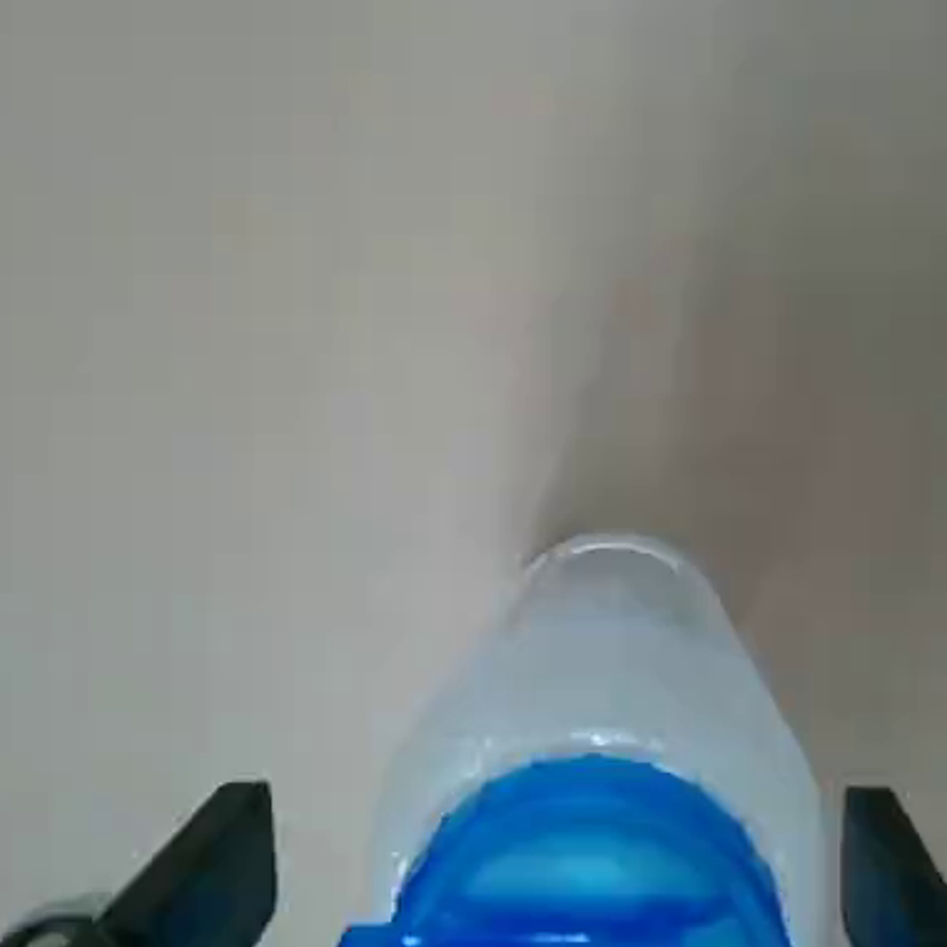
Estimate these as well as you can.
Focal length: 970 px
Which way and how far, on each of its three axes, should the hand travel to reach the blue cap near (564, 925)?
Estimate: 0.1 inches to the right, 0.3 inches down and 1.0 inches back.

